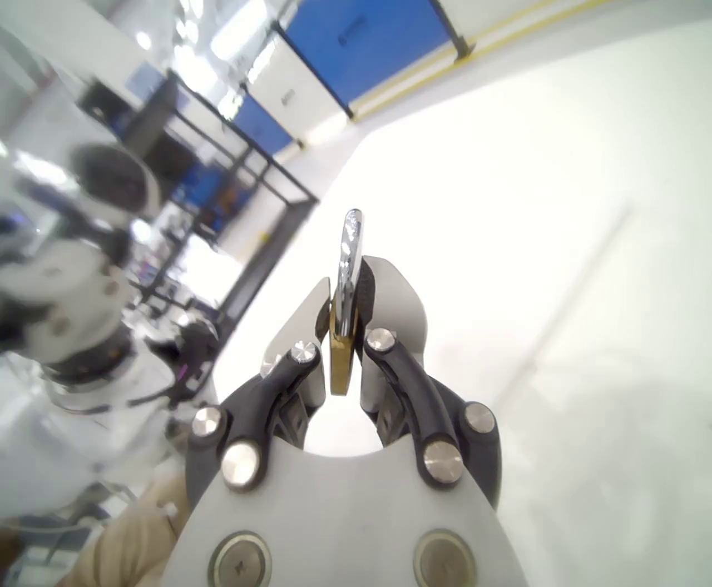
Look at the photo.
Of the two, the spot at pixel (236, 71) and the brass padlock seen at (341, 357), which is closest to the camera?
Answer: Should be the brass padlock seen at (341, 357).
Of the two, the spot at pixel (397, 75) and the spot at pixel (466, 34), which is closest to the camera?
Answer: Should be the spot at pixel (466, 34).
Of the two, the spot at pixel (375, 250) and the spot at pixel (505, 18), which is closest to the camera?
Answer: Should be the spot at pixel (375, 250).
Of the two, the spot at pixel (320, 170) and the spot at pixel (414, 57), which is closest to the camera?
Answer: Should be the spot at pixel (414, 57).
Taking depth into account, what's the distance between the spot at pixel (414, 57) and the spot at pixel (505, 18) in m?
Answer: approx 0.76 m
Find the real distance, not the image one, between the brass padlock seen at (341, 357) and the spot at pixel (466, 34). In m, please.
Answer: About 2.62 m.
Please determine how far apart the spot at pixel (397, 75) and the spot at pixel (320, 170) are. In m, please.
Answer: Approximately 1.13 m.
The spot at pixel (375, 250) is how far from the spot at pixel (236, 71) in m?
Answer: 3.92 m or so.
